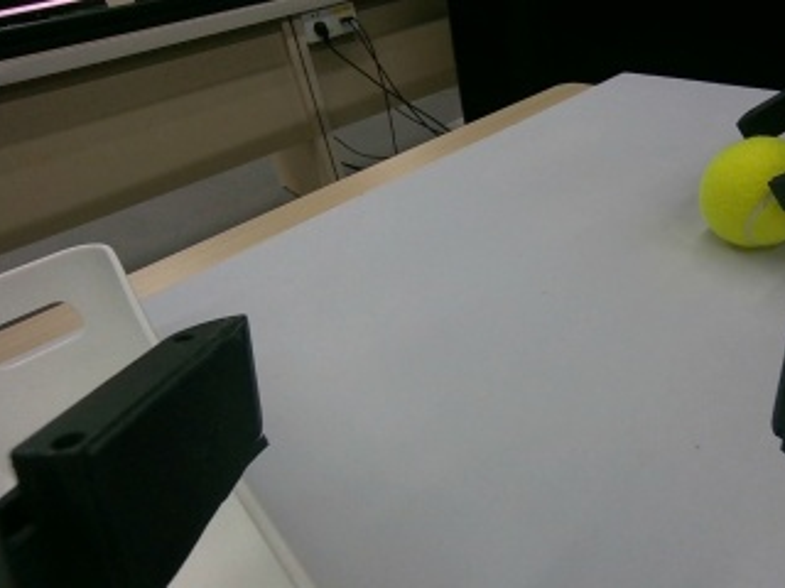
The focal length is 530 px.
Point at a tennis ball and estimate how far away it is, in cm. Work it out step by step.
Location: (749, 221)
Edge pixels: (755, 138), (755, 246)
Apparent size = 246 - 138 = 108 px
True size ≈ 6.4 cm
Distance from the camera = focal length × true size / apparent size = 530 × 6.4 / 108 = 31.4 cm
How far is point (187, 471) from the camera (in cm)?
7.0
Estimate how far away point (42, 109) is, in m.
1.27
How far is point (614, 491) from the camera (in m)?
0.22
